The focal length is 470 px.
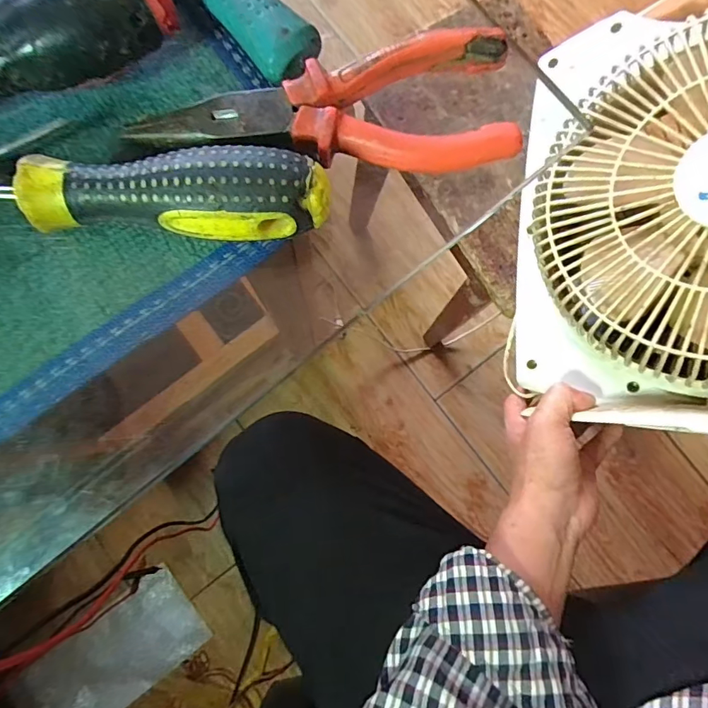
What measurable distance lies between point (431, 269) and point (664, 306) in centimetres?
53.2

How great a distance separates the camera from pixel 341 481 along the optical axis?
401 mm

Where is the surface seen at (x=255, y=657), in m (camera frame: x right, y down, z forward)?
(-0.136, 0.418, 0.654)

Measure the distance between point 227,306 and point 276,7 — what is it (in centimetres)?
63.1

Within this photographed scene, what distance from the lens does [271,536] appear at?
0.370 meters

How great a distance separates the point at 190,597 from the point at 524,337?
21.74 inches

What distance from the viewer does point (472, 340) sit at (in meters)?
0.816

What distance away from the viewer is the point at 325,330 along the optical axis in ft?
2.607

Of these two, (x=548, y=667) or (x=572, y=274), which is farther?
(x=572, y=274)

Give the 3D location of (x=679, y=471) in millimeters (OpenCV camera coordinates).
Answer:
(548, 198, 797)

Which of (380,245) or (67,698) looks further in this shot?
(380,245)

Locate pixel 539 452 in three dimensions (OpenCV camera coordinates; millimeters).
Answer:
(141, 75, 361)

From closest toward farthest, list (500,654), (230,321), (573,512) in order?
(500,654) < (573,512) < (230,321)

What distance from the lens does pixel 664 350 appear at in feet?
1.067

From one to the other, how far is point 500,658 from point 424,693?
0.049 meters

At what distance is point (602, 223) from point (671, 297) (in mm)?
72

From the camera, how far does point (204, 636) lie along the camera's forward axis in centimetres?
63.7

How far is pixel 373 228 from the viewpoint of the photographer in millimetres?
835

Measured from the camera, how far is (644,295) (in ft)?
1.097

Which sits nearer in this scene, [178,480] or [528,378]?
[528,378]

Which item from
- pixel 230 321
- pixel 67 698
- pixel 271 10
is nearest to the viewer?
pixel 271 10

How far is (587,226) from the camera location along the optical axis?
358 mm

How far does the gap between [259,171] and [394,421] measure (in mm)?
651
